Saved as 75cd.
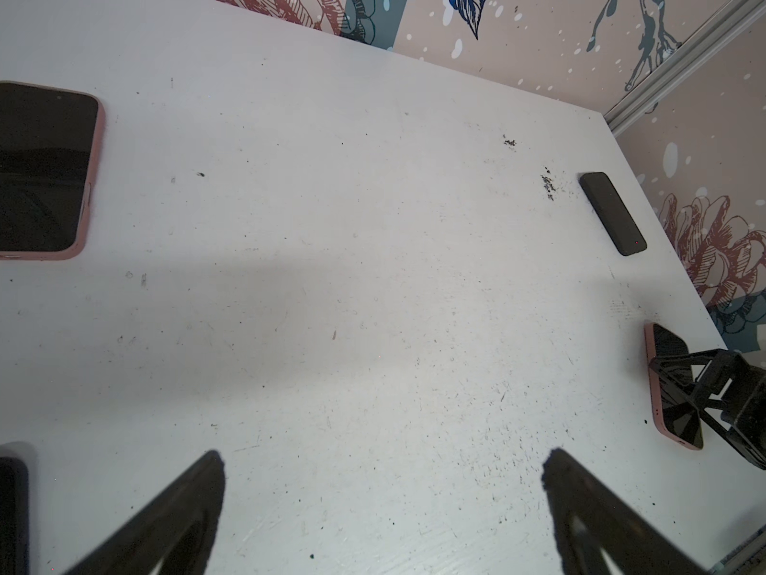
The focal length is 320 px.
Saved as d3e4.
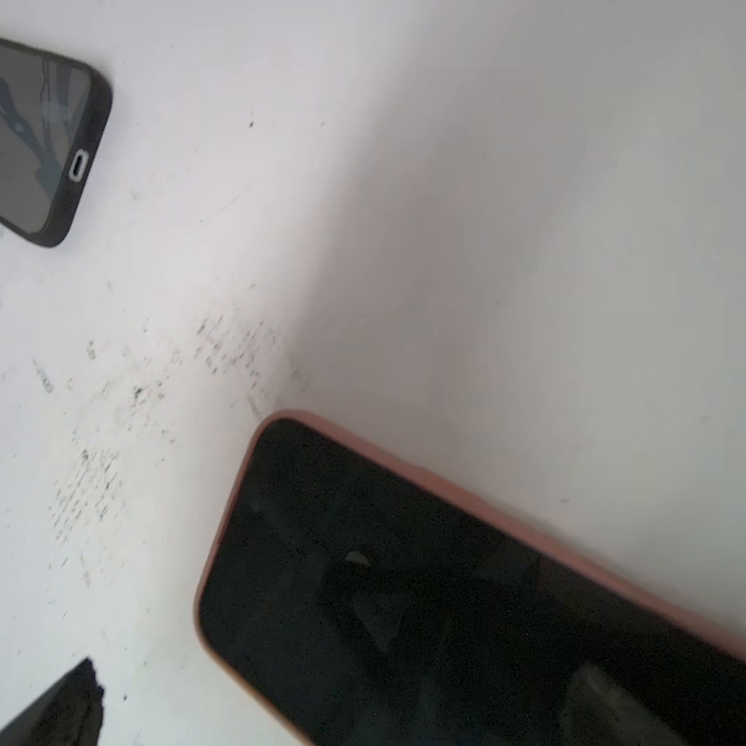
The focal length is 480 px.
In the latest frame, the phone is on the left.
